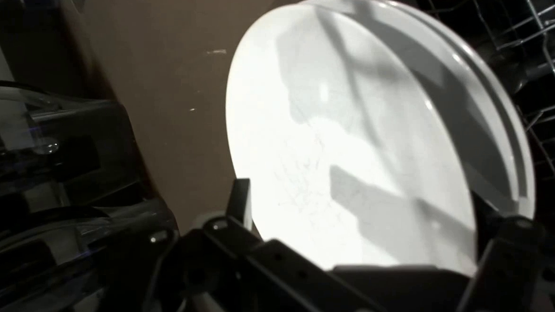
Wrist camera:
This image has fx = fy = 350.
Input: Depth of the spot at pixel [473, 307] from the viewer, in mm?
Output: 71 millimetres or so.
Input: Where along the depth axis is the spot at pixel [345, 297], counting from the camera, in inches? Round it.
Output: Approximately 3 inches.
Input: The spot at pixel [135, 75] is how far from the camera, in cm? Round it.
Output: The spot at pixel [135, 75] sits about 50 centimetres away.
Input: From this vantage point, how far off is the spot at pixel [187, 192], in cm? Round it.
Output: Roughly 49 centimetres from the viewpoint.
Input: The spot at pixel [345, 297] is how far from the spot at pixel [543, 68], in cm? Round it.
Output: My estimate is 45 centimetres.
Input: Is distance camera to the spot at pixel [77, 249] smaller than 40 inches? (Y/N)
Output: Y
